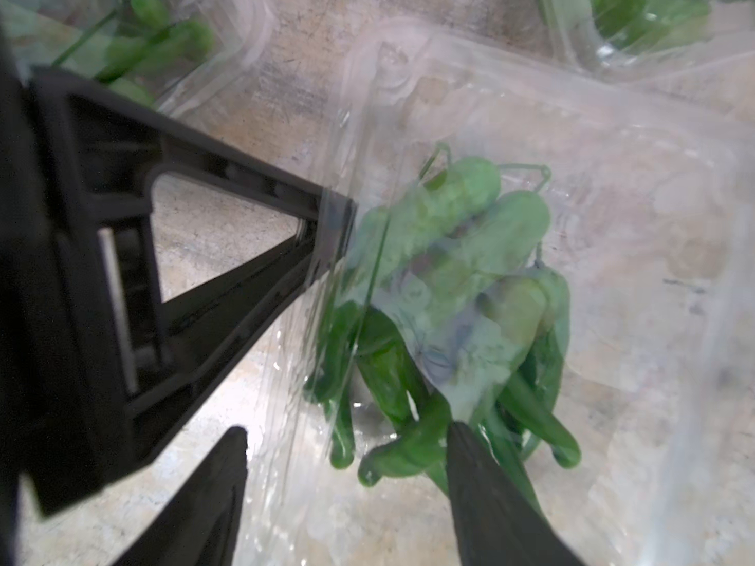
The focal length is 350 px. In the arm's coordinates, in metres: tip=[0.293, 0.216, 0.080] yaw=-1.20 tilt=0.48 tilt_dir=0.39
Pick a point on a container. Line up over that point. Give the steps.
Container: pixel (671, 190)
Where the gripper would land: (349, 393)
Offset right in the picture ≈ 0.152 m
Offset up in the picture ≈ 0.080 m
Picture right, in the arm's axes = (cos(yaw), sin(yaw)) = (cos(-1.20), sin(-1.20)) = (0.362, -0.932)
Picture up, in the arm's axes = (-sin(yaw), cos(yaw)) = (0.932, 0.362)
Move = offset right × picture right + offset up × picture up = 0.152 × (0.362, -0.932) + 0.080 × (0.932, 0.362) = (0.130, -0.113) m
Target = tip + move = (0.293, 0.216) + (0.130, -0.113) = (0.423, 0.103) m
Length of the move = √(0.130² + (-0.113)²) = 0.172 m
Lined up before moving (within 0.02 m)? 0.172 ≥ 0.02, so no
